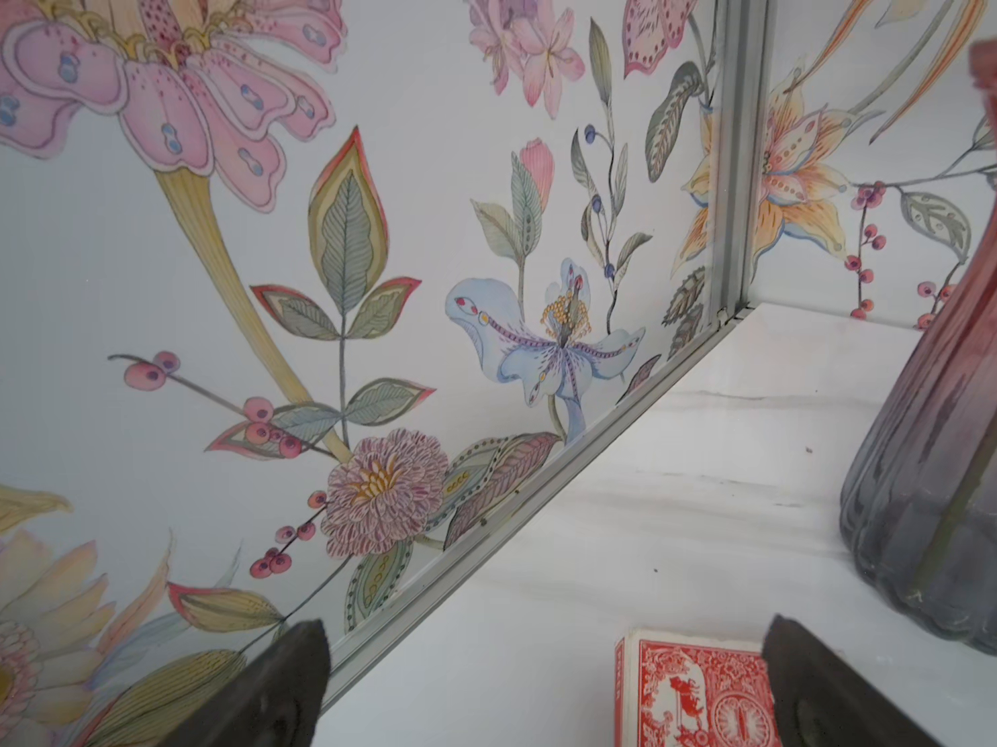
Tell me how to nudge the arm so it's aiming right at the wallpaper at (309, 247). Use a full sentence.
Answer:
The end effector points straight at the wallpaper at (309, 247) after shifting 5 inches left and 2 inches up.
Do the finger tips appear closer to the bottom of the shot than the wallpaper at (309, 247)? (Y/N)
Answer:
Y.
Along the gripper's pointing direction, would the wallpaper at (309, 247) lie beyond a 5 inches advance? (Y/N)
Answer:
Y
